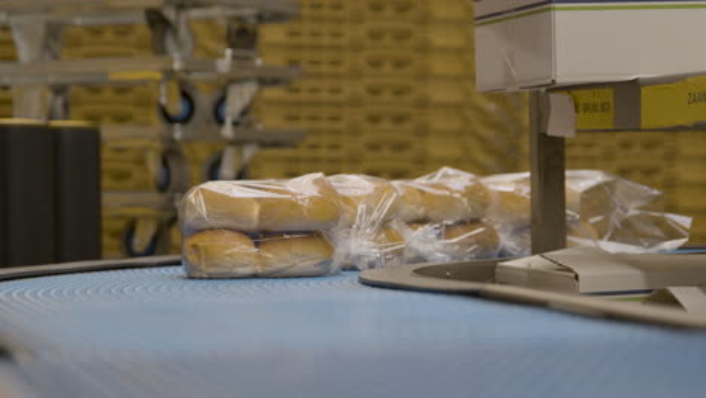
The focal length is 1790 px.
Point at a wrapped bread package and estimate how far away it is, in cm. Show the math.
Pixel: (587, 214)
Endpoints: (491, 205), (690, 223)
Apparent size = √((690 - 491)² + (223 - 205)²) = 200 px
Physical size ≈ 25.0 cm
Depth = focal length · physical size / apparent size = 1790 · 25.0 / 200 = 223.8 cm
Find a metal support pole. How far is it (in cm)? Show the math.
Pixel: (546, 180)
Endpoints: (540, 92), (551, 251)
Apparent size = √((551 - 540)² + (251 - 92)²) = 159 px
Physical size ≈ 18.0 cm
Depth = focal length · physical size / apparent size = 1790 · 18.0 / 159 = 202.6 cm
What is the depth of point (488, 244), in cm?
213.3
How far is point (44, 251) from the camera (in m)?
3.16
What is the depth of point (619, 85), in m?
1.91
